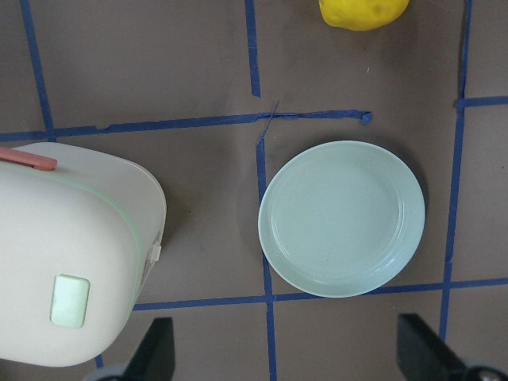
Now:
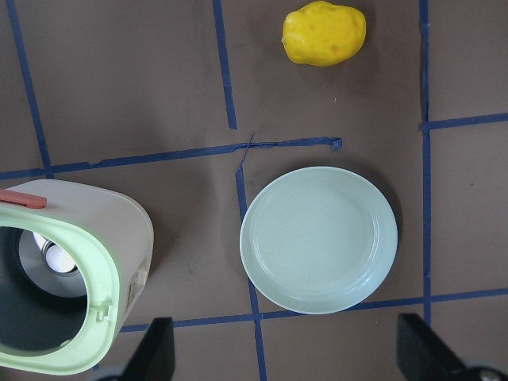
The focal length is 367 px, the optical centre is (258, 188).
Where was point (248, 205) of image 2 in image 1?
[268, 180]
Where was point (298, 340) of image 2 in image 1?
[311, 324]
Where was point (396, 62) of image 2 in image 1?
[436, 31]
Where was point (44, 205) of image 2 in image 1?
[54, 167]
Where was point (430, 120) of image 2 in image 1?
[466, 96]
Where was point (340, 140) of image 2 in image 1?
[370, 113]
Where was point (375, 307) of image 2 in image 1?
[395, 292]
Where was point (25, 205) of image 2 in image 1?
[33, 166]
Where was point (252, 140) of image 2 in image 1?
[276, 110]
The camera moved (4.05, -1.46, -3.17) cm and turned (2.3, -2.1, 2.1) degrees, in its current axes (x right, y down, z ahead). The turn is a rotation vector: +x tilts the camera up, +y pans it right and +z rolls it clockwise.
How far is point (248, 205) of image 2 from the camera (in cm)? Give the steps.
Same point in image 1: (268, 180)
Lens distortion: small
Corrected for the turn = (268, 180) rotated by (-2.3, 2.1, -2.1) degrees = (281, 194)
Parallax in x = 281 - 248 = 33 px
Pixels from centre = 281 - 258 = 23 px
Depth = (focal length * move right - pixels from centre * move ahead) / parallax = (367 * 4.05 - 23 * (-3.17)) / 33 = (1486.35 - (-72.91)) / 33 = 1559.26 / 33 = 47.3 cm
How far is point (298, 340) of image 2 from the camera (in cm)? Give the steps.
Same point in image 1: (311, 324)
Lens distortion: small
Corrected for the turn = (311, 324) rotated by (-2.3, 2.1, -2.1) degrees = (331, 340)
Parallax in x = 331 - 298 = 33 px
Pixels from centre = 331 - 258 = 73 px
Depth = (focal length * move right - pixels from centre * move ahead) / parallax = (367 * 4.05 - 73 * (-3.17)) / 33 = (1486.35 - (-231.41)) / 33 = 1717.76 / 33 = 52.1 cm
